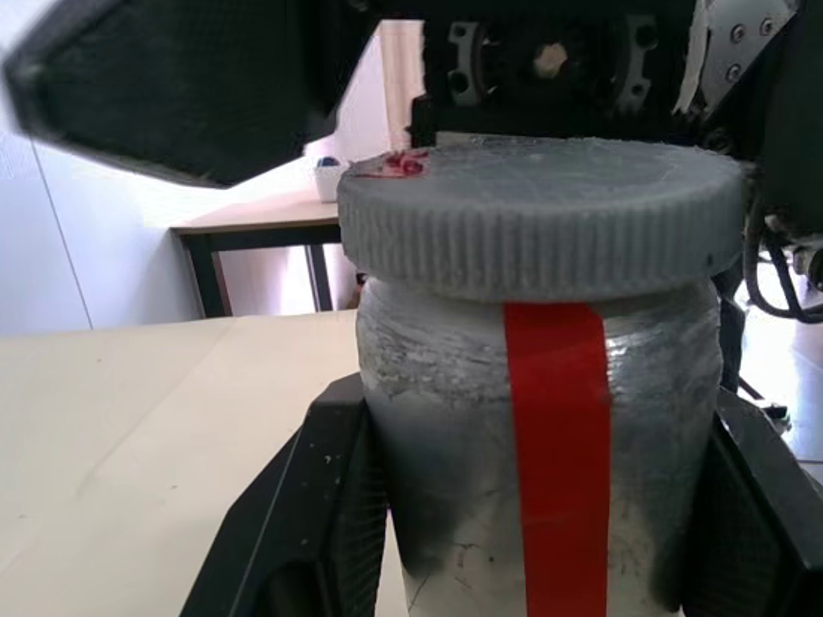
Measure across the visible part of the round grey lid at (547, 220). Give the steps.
Real size ≈ 4.5 cm
Edge pixels: (341, 220), (743, 220)
Size in pixels = 743 − 341 = 402 px
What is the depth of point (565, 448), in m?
0.062
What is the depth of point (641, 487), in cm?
6.6
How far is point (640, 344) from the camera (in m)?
0.061
